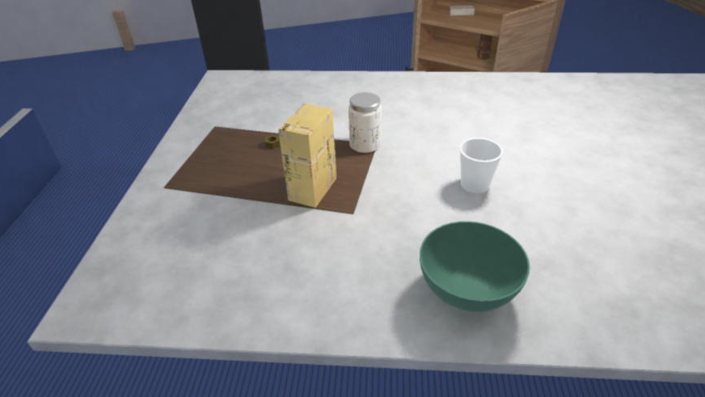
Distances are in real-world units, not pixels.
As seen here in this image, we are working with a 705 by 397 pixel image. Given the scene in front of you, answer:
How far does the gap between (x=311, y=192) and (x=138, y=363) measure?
0.92m

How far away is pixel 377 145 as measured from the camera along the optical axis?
1109 millimetres

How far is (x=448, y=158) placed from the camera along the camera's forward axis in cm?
109.6

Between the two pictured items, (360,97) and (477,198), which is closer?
(477,198)

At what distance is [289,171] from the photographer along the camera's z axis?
93.8 cm

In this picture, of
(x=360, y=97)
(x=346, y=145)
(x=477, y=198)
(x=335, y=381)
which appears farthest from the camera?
(x=335, y=381)

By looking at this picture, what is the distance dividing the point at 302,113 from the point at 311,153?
8.5 centimetres

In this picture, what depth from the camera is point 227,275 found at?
0.85 m

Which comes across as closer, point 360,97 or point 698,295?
point 698,295

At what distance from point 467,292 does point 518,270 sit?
0.290 feet

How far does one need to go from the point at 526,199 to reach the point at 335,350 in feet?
1.66

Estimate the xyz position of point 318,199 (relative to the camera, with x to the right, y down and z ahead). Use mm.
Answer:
(-69, 1, 974)

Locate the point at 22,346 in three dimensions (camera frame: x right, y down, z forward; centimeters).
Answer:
(-103.4, 46.3, 152.3)

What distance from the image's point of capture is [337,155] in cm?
110.9

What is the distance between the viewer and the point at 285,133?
88.1 centimetres

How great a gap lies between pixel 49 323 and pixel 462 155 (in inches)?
30.58

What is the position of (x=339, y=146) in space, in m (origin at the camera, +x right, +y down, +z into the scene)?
(-0.029, -0.121, 1.136)

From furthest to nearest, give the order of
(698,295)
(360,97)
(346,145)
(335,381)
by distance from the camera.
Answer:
1. (335,381)
2. (346,145)
3. (360,97)
4. (698,295)

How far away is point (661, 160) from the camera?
107.0 centimetres

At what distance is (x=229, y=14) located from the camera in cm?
240.2

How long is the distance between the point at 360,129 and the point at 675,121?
2.558 ft

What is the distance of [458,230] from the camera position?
83.8cm

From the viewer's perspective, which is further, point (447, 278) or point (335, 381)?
point (335, 381)
